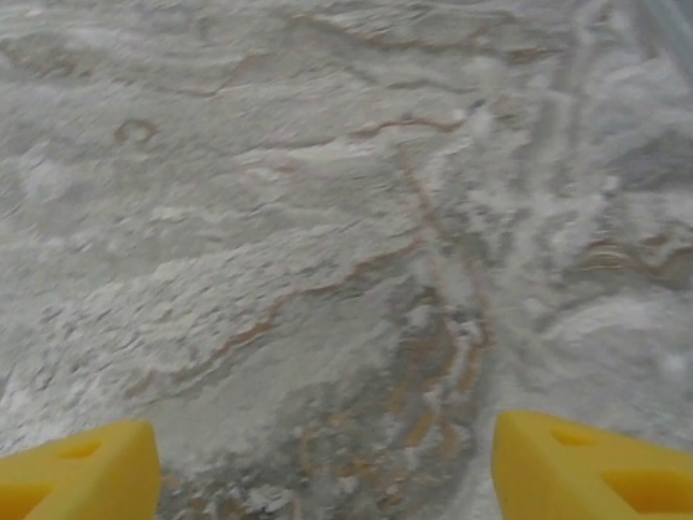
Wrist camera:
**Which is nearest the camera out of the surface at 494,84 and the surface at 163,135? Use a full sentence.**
Of the surface at 494,84 and the surface at 163,135, nearest the camera position is the surface at 163,135.

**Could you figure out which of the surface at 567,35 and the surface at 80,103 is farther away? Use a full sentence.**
Seen from the camera, of the surface at 567,35 and the surface at 80,103 the further one is the surface at 567,35.

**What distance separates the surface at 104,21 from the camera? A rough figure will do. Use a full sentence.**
Measured from the camera, the surface at 104,21 is 22 cm away.

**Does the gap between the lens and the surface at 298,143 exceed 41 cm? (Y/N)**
N.

